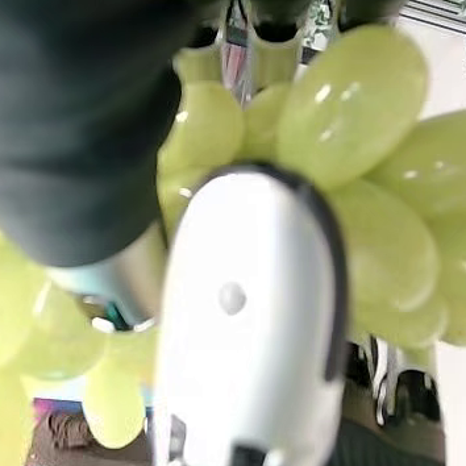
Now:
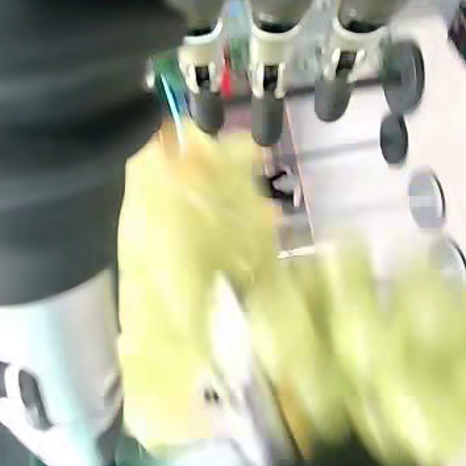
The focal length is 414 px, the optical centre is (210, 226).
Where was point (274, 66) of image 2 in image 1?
moved
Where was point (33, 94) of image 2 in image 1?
on the gripper
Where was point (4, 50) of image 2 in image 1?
on the gripper
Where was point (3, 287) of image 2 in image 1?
on the gripper
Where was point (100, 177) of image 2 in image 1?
on the gripper
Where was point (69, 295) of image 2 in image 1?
on the gripper
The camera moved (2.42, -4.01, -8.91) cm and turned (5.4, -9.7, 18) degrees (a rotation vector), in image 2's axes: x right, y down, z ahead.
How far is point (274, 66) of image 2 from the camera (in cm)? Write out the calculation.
In image 1: it moved, so can't triangulate
Estimated depth ~ 15.2 cm
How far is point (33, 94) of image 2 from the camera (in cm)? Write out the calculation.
In image 1: it moves with the camera, so can't triangulate
Estimated depth ~ 5.2 cm
